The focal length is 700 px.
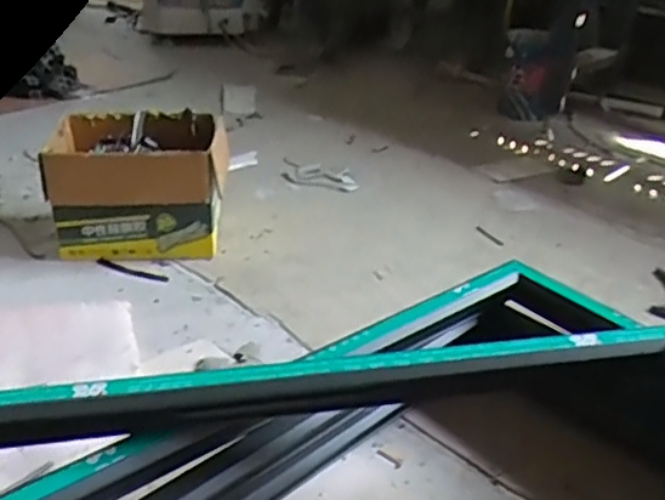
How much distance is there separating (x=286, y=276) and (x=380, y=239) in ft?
0.790

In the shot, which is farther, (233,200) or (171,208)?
(233,200)

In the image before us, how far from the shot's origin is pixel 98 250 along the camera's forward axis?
1.463 meters

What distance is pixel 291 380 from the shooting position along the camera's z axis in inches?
30.21

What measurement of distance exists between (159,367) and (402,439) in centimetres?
42.5

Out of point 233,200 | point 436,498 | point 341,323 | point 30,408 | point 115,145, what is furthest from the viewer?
point 233,200

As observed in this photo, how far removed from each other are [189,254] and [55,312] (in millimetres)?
352

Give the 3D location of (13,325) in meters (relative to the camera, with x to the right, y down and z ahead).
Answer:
(-0.532, 0.127, 1.175)

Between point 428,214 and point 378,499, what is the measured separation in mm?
816

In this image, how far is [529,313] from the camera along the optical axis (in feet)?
3.683

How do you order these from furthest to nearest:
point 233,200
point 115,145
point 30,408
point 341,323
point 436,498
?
point 233,200 > point 115,145 > point 341,323 > point 436,498 > point 30,408

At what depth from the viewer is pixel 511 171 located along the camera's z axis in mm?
1992

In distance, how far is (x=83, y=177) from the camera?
1361 millimetres

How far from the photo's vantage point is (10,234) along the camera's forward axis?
1.549m

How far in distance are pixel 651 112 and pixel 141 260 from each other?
69.76 inches

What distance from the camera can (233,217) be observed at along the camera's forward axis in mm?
1670

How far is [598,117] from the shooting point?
7.728 ft

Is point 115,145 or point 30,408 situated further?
point 115,145

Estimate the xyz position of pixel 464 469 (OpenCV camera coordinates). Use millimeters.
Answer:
(191, 318, 1020)

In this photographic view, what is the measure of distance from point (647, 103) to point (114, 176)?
5.951 ft

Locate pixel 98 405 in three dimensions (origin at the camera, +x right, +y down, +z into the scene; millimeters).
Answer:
(-240, 160, 723)

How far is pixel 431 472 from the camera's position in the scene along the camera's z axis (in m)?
1.006

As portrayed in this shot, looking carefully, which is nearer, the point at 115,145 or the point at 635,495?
the point at 635,495
